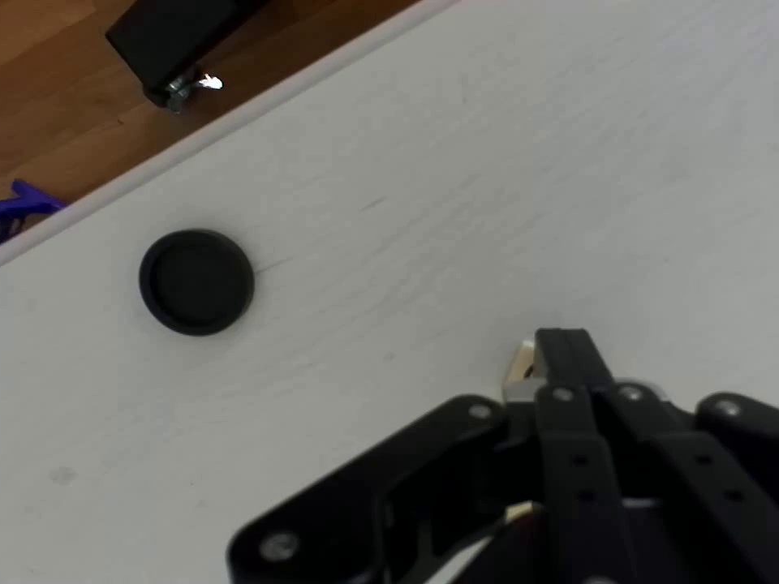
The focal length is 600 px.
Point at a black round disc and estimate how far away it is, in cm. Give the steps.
Location: (195, 283)
Endpoints: (139, 282), (254, 282)
Size in the image = 254 - 139 = 115 px
True size ≈ 3.3 cm
Distance = focal length · true size / size in the image = 600 · 3.3 / 115 = 17.2 cm
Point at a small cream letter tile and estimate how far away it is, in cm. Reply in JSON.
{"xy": [519, 367], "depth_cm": 18.2}
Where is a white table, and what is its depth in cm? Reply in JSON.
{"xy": [390, 244], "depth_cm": 17.3}
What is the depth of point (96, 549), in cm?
19.6
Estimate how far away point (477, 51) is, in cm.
16.1
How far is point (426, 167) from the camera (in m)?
0.168
